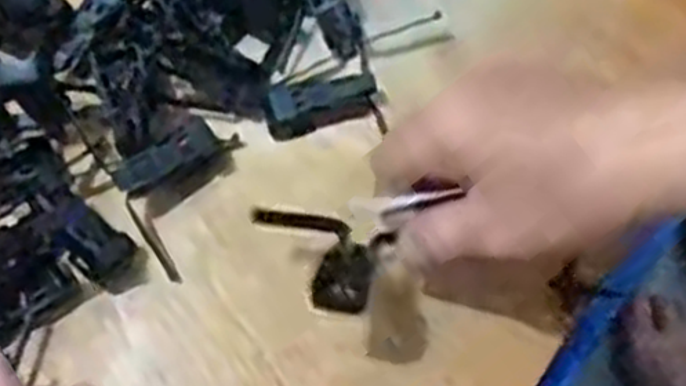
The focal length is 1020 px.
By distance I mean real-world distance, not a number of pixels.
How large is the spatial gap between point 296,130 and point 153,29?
0.251 feet

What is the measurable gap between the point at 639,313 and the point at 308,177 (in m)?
0.355

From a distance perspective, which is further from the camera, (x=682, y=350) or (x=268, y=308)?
(x=682, y=350)

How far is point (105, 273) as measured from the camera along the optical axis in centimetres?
41.1

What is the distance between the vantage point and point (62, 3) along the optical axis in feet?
1.497

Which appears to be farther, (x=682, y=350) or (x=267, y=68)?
(x=682, y=350)

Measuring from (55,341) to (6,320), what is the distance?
0.023 meters

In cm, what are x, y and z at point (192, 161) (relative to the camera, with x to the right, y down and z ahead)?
(-6.4, -1.3, 43.2)

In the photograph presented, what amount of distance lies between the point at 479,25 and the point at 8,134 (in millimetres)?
210

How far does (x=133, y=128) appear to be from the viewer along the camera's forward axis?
432mm

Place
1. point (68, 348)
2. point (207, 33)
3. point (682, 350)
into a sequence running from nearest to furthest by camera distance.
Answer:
point (68, 348)
point (207, 33)
point (682, 350)

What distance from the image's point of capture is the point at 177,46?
1.450 feet

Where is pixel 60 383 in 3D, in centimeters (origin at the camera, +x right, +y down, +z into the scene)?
(-11.1, 7.5, 39.7)

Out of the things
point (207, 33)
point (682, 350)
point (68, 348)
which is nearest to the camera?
point (68, 348)

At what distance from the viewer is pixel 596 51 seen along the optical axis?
0.456 meters

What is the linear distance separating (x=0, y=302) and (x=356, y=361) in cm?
14.0

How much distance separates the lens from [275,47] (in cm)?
45.3

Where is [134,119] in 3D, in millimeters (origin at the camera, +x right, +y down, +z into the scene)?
(-89, -31, 433)

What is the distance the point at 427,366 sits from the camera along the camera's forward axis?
15.77 inches

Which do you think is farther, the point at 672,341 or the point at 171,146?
the point at 672,341

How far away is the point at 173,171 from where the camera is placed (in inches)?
16.94

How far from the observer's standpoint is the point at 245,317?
0.408m

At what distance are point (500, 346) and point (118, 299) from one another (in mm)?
154
